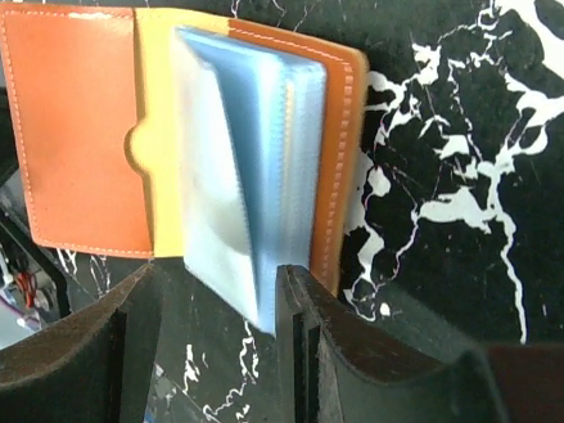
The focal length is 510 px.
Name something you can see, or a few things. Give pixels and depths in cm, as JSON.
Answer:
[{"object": "card holder", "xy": [76, 135], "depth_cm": 19.4}]

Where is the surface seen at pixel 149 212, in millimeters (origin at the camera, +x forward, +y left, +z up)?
(205, 55, -1)

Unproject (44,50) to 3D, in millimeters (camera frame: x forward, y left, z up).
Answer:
(182, 89, 60)

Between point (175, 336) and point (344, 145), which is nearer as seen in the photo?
point (344, 145)

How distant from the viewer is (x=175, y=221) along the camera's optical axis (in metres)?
0.206

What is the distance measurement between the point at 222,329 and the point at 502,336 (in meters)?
0.131

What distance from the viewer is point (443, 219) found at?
0.457 ft

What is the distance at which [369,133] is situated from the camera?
0.478 feet

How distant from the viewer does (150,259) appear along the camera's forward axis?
0.263 meters

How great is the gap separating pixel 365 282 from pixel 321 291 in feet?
0.166

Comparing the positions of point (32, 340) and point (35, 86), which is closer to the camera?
point (32, 340)

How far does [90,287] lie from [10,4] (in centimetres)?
20.4

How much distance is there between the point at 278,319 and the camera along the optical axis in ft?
0.506

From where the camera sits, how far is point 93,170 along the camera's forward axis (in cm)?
19.9

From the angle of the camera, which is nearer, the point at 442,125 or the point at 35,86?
the point at 442,125

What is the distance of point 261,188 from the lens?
143 millimetres

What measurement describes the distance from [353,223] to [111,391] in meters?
0.094

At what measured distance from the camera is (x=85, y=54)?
0.589ft
